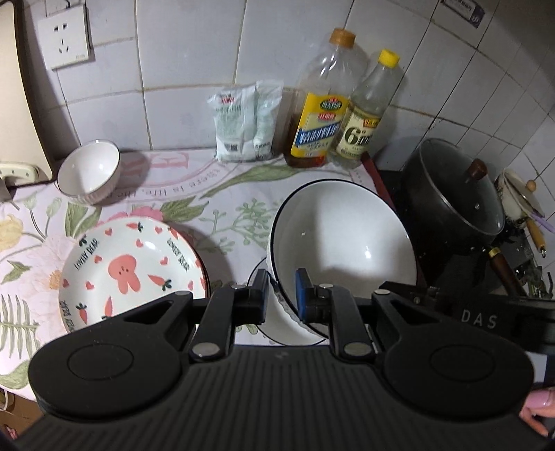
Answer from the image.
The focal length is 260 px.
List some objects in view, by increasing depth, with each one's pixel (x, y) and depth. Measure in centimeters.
small white bowl: [91, 172]; 35.6 cm
clear bottle with orange cap: [319, 103]; 35.8 cm
clear bottle with yellow cap: [368, 102]; 38.6 cm
white plastic packet: [245, 117]; 38.8 cm
black pot with lid: [450, 194]; 46.8 cm

